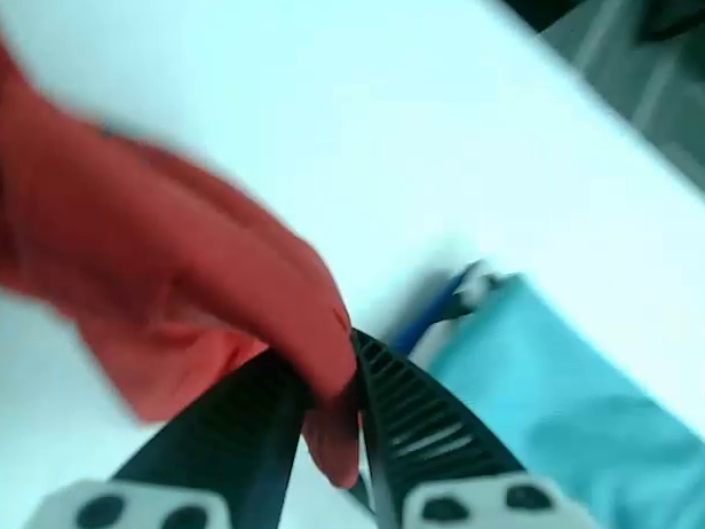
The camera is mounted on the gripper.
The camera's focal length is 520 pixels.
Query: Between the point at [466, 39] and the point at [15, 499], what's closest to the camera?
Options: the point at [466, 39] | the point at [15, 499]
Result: the point at [15, 499]
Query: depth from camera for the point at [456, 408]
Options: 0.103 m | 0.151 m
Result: 0.103 m
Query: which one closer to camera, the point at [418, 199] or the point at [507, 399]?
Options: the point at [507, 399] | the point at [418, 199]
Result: the point at [507, 399]
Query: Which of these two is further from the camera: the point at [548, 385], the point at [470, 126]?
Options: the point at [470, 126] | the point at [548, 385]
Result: the point at [470, 126]
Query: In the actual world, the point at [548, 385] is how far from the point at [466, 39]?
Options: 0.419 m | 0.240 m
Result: 0.240 m
